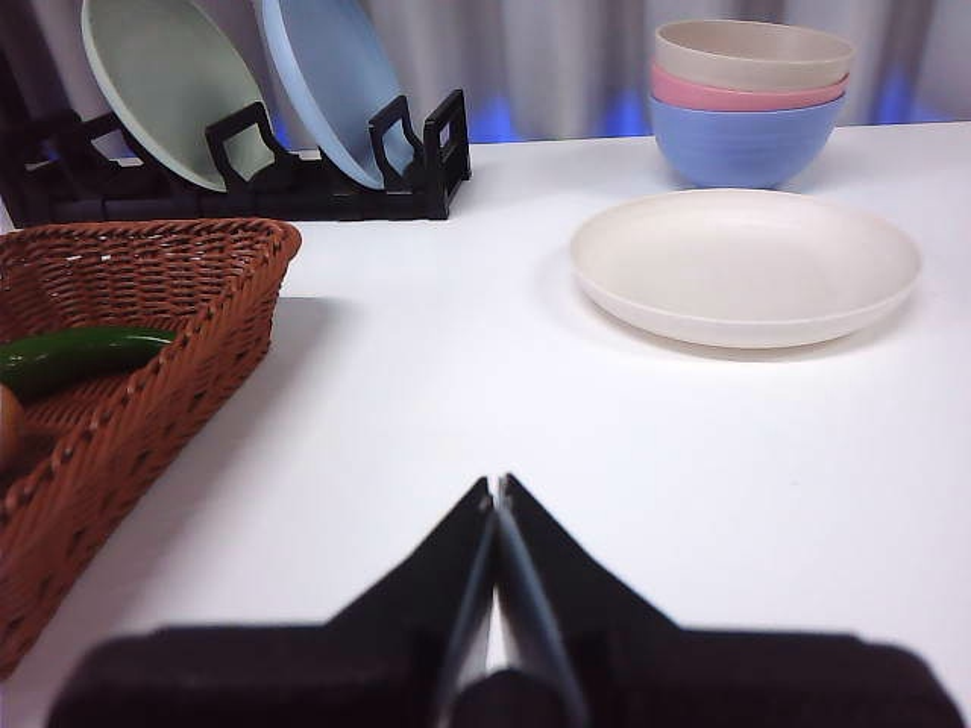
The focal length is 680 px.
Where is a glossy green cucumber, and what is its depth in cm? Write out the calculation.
Pixel: (76, 360)
Endpoints: (79, 328), (94, 378)
Apparent size = sqrt((94 - 79)^2 + (378 - 328)^2) = 52 px
Actual size: about 2.6 cm
Depth = focal length * actual size / apparent size = 680 * 2.6 / 52 = 34.0 cm
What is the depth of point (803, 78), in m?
0.48
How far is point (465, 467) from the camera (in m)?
0.31
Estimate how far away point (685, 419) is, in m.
0.32
